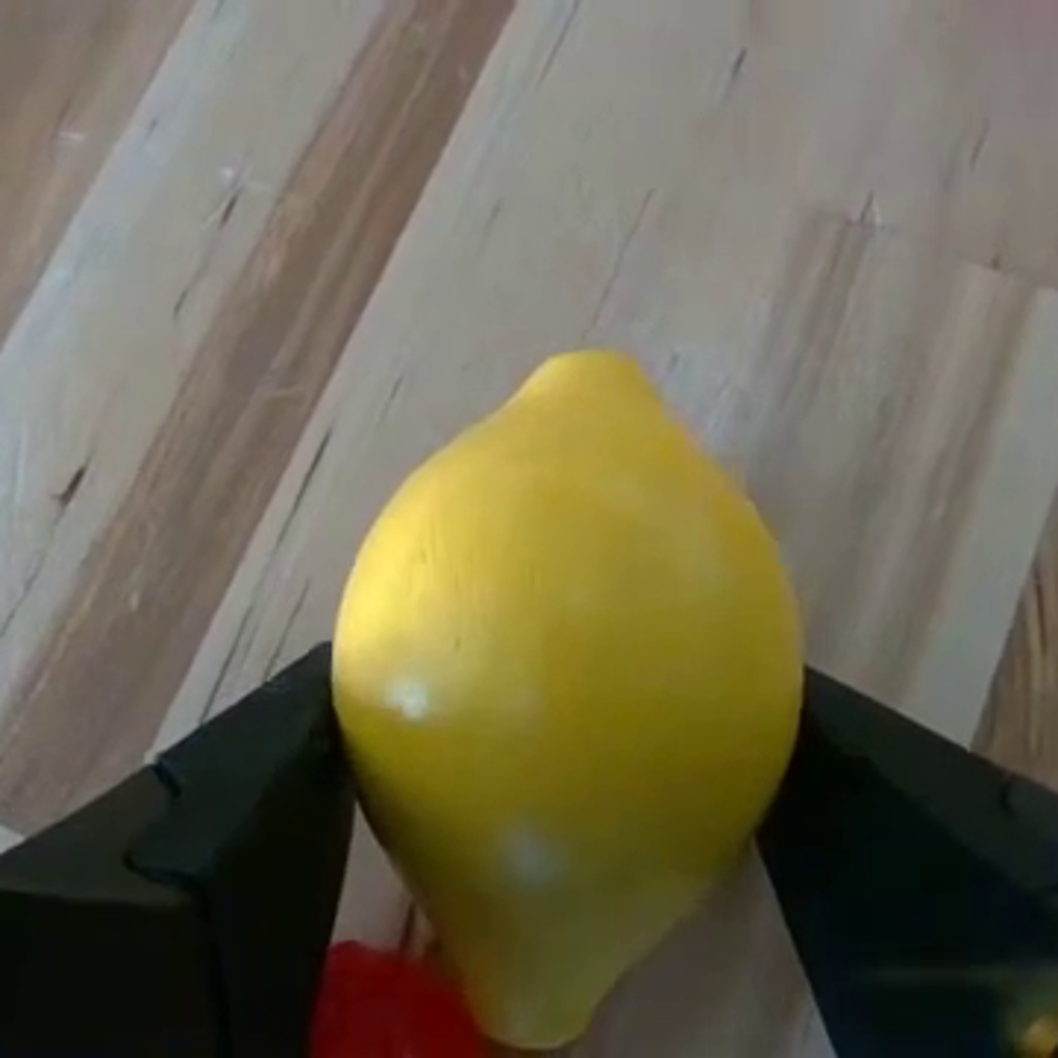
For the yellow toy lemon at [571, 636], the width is 0.044 metres.
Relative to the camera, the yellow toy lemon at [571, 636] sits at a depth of 0.076 metres.
